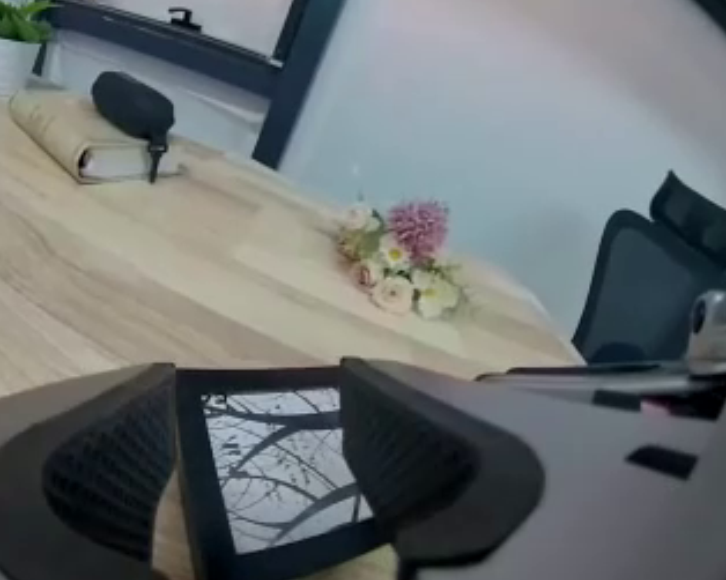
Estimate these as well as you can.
<question>What depth does the camera see the point at (84, 109) at?</question>
<answer>0.302m</answer>
<question>Which sits further from the lens, the point at (579, 280) or the point at (493, 165)?</question>
<answer>the point at (579, 280)</answer>
<question>Depth estimate for the point at (130, 15), please.</question>
<answer>0.634m</answer>
<question>Quick one: the point at (61, 306) or the point at (19, 93), which is farther out from the camera?</question>
<answer>the point at (19, 93)</answer>
<question>How far do you reckon the point at (493, 165) is from the point at (264, 296)?</question>
<answer>0.883m</answer>
<question>From this vantage point, how far off is the point at (264, 296)?</question>
<answer>0.289m</answer>
<question>Distance from the point at (579, 280) to the point at (84, 109)?</question>
<answer>1.389m</answer>
